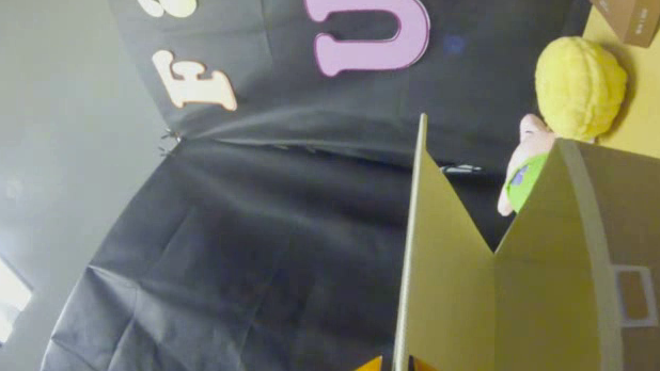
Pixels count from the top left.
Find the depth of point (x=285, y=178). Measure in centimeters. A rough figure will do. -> 111 centimeters
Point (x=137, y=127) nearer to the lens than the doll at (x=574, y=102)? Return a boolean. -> false
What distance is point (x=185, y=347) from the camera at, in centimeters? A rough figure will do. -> 73 centimeters
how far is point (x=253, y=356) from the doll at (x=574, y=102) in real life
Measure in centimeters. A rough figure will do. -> 81 centimeters
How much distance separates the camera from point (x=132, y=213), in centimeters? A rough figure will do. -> 116 centimeters
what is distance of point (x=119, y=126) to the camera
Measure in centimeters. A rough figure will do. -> 145 centimeters
